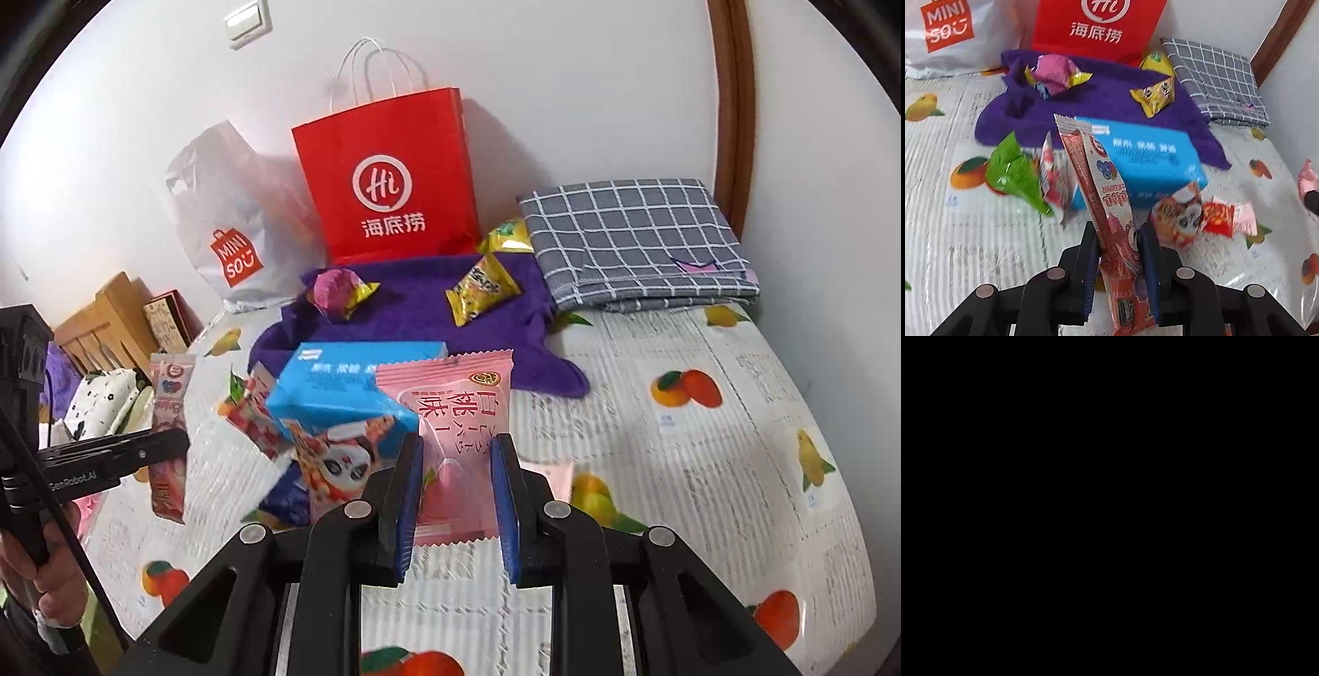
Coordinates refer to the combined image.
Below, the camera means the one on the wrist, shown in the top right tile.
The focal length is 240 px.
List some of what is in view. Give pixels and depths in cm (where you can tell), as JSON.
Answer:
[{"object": "green wrapper", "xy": [1016, 171], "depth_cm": 20.7}, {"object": "white Miniso plastic bag", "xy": [944, 4]}, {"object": "pink-wrapped candy", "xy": [1056, 78], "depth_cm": 31.6}, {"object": "purple towel", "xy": [1092, 103], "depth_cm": 37.6}, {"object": "yellow snack packet", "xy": [1154, 93], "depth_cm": 39.5}, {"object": "blue tissue pack", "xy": [1142, 160], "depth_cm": 24.3}]

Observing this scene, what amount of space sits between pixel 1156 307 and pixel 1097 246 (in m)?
0.042

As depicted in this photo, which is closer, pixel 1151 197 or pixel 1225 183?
pixel 1151 197

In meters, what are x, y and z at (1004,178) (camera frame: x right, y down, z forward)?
(-0.104, 0.009, 0.211)

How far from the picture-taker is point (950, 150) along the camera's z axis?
242mm

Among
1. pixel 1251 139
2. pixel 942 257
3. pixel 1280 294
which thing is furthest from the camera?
pixel 1251 139

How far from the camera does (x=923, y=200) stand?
7.56 inches

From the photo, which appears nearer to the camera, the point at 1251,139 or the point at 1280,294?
the point at 1280,294

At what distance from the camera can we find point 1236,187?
35.9 centimetres

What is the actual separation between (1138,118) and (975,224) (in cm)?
29.4

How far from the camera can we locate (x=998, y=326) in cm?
5.5

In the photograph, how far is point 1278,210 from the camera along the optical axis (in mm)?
359

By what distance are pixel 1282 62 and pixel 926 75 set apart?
3.089 feet

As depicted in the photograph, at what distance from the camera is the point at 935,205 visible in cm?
19.6

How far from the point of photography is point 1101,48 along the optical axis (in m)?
0.407

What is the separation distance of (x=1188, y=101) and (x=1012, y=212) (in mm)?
369

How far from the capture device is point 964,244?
0.185m

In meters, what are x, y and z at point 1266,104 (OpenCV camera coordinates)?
(0.521, -0.218, 0.652)
